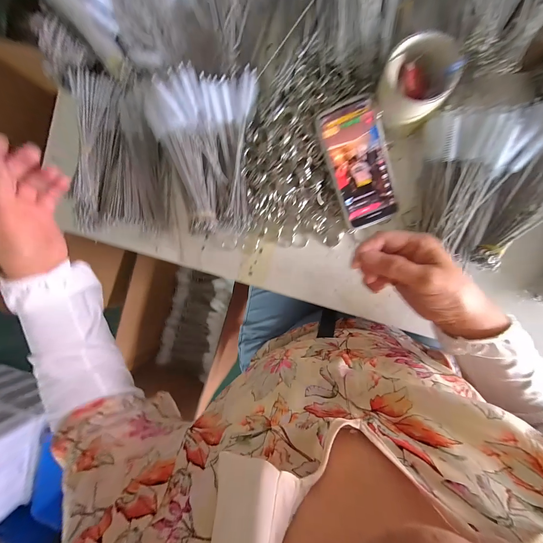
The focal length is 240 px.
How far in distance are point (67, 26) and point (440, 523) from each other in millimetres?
668

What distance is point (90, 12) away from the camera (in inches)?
13.05

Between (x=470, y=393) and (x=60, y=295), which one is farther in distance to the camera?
(x=60, y=295)

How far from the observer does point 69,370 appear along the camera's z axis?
26.9 cm

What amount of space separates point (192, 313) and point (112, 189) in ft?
2.02

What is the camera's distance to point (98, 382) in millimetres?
287

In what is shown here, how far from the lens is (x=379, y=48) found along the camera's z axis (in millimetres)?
311

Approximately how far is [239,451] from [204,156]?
36.5 centimetres

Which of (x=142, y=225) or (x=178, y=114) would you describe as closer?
(x=178, y=114)

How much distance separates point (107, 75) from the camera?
1.248 feet

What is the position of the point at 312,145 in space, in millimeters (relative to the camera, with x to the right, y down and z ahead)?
(57, -177, 333)

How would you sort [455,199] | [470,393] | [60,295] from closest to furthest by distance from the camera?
[470,393], [60,295], [455,199]

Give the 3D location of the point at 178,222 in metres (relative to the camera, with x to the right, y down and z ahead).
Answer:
(-0.159, -0.085, 0.409)

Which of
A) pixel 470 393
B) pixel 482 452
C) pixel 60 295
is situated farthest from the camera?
pixel 60 295

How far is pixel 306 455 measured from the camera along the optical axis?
0.594ft

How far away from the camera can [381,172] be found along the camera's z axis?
1.094 ft

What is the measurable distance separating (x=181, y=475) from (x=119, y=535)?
1.93 inches

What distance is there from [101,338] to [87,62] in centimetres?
42.7

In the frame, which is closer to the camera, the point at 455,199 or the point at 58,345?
the point at 58,345

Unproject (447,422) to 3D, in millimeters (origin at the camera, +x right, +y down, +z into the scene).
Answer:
(135, 116, 182)

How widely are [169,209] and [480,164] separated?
45.2cm

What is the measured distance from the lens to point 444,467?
0.510 ft

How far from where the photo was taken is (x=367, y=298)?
1.243 ft
